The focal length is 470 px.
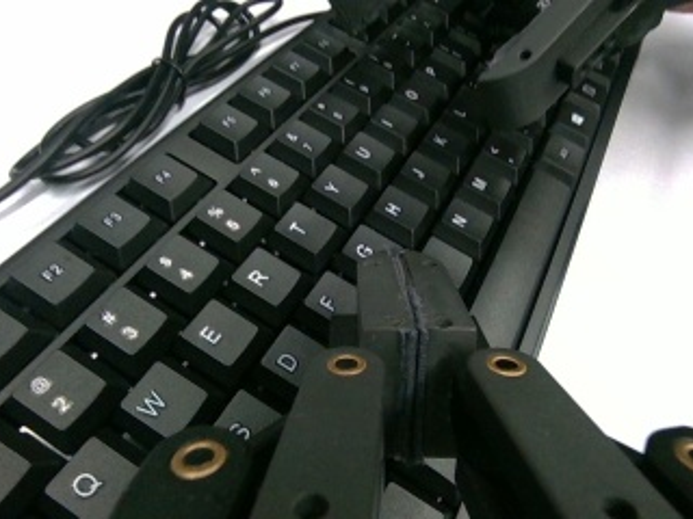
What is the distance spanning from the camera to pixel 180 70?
173 millimetres

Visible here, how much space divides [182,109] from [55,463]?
130 millimetres

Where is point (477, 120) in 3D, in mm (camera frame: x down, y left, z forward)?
(-52, -49, 174)

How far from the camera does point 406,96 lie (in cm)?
17.3

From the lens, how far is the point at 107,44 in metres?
0.19

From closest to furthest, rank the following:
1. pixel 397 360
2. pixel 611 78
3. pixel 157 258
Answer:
pixel 397 360, pixel 157 258, pixel 611 78

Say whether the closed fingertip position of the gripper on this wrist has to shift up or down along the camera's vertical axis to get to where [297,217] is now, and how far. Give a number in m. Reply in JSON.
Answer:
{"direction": "up", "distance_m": 0.019}

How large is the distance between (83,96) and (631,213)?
0.712ft

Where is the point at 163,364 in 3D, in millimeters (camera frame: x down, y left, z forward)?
(24, 41, 107)

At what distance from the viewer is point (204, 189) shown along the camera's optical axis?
0.14 metres

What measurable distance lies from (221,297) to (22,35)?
15.4 centimetres

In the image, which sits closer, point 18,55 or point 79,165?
point 79,165

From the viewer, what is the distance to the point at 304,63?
0.560ft

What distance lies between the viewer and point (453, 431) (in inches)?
2.95

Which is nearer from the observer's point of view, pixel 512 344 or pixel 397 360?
pixel 397 360

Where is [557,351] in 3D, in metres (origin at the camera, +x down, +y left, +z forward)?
(0.029, -0.067, 0.146)

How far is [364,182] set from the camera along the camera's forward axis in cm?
14.6

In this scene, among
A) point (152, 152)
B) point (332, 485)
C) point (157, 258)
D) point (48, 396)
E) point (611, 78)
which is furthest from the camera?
point (611, 78)

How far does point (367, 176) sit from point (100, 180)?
0.09 metres

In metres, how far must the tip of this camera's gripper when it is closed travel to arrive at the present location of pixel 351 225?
0.03

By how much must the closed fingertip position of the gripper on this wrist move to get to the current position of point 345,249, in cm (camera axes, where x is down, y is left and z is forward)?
(-1.0, 1.2, 1.8)

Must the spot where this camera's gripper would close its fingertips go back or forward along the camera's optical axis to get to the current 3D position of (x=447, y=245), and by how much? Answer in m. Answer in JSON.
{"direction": "forward", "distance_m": 0.026}

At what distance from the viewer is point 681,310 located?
16.4 centimetres

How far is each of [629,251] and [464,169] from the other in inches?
2.84

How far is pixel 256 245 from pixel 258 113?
0.05 m

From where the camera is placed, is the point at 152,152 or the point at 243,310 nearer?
the point at 243,310

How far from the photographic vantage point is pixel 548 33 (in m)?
0.11
